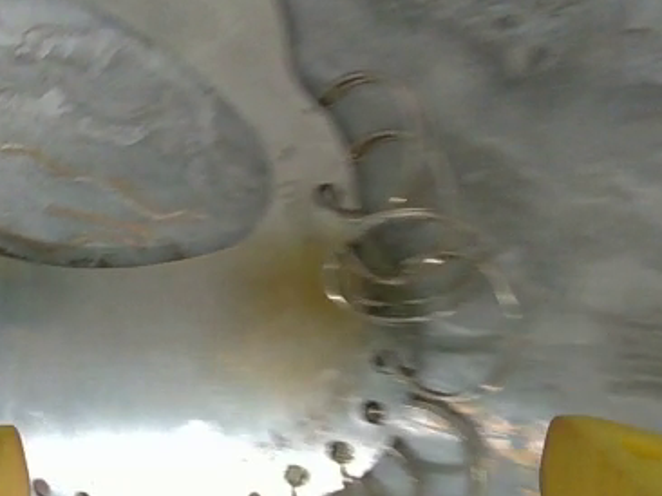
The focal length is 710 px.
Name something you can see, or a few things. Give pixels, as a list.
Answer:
- keyring (58, 333)

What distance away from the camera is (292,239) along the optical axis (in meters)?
0.121

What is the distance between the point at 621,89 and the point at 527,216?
0.023 metres

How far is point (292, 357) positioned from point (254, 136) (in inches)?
1.56

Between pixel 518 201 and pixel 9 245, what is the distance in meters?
0.097

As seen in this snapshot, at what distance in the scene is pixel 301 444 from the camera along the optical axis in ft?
0.430

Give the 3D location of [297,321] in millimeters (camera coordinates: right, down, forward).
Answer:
(-6, 13, 125)

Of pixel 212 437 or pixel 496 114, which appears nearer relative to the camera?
pixel 496 114

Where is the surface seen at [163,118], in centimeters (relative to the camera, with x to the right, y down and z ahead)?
(-3.0, -2.3, 12.2)

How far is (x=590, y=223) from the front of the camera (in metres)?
0.109

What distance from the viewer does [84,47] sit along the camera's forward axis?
122 mm

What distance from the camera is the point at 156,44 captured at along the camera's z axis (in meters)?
0.118

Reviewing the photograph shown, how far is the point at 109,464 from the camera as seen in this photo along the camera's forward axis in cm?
14.4

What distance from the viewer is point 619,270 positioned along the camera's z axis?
0.109 meters

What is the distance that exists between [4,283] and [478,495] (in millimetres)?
98

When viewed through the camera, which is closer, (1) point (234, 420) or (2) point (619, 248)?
(2) point (619, 248)

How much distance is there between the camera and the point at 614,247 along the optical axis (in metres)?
0.109
